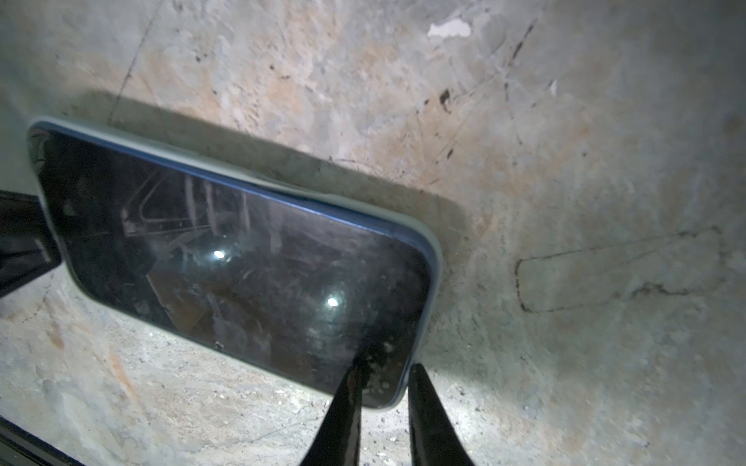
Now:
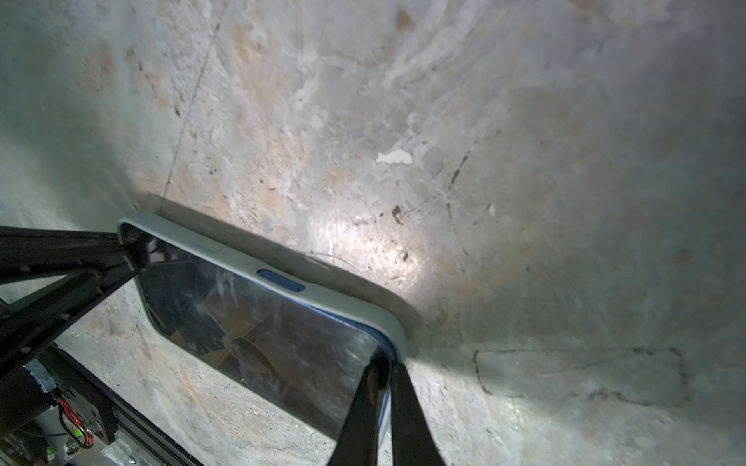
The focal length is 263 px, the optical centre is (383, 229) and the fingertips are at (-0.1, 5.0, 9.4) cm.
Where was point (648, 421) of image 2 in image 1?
[685, 312]
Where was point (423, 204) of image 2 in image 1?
[477, 86]
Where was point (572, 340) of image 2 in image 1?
[621, 232]
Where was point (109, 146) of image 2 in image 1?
[34, 26]
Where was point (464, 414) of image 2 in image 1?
[497, 342]
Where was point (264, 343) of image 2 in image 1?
[253, 283]
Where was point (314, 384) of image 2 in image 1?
[322, 327]
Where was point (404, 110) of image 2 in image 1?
out of view
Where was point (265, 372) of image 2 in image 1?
[252, 325]
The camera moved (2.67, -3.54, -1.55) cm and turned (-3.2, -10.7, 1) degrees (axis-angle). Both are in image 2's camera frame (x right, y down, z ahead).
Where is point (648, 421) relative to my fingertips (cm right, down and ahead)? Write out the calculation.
Same point in image 1: (685, 312)
Lens distortion: small
Corrected for the turn = (685, 312) rotated by (3.2, 10.7, -1) degrees = (826, 311)
Parallax in x = 826 - 648 = 178 px
Pixels from centre = 826 - 383 = 443 px
Depth = (focal length * move right - pixels from centre * move ahead) / parallax = (263 * 2.67 - 443 * (-1.55)) / 178 = (702.21 - (-686.65)) / 178 = 1388.86 / 178 = 7.8 cm
Right of the camera ≈ 7.9 cm
Down from the camera ≈ 5.4 cm
Offset = (right, down, depth) - fingertips = (7.9, 5.4, 7.8) - (-0.1, 5.0, 9.4) = (8.0, 0.4, -1.6) cm
Between the fingers? no
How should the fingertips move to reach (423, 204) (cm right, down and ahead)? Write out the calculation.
Same point in image 1: (477, 86)
Lens distortion: small
Corrected for the turn = (477, 86) rotated by (3.2, 10.7, -1) degrees = (539, 49)
Parallax in y = 49 - 204 = -155 px
Pixels from centre = 49 - 229 = -180 px
Depth = (focal length * move down - pixels from centre * move ahead) / parallax = (263 * (-3.54) - (-180) * (-1.55)) / (-155) = (-931.02 - 279) / (-155) = -1210.02 / (-155) = 7.8 cm
Right of the camera = (x - centre x) * depth / focal length = (423 - 383) * 7.8 / 263 = 1.2 cm
Down from the camera = (y - centre y) * depth / focal length = (204 - 229) * 7.8 / 263 = -0.7 cm
Offset = (right, down, depth) - fingertips = (1.2, -0.7, 7.8) - (-0.1, 5.0, 9.4) = (1.3, -5.7, -1.6) cm
Between the fingers? no
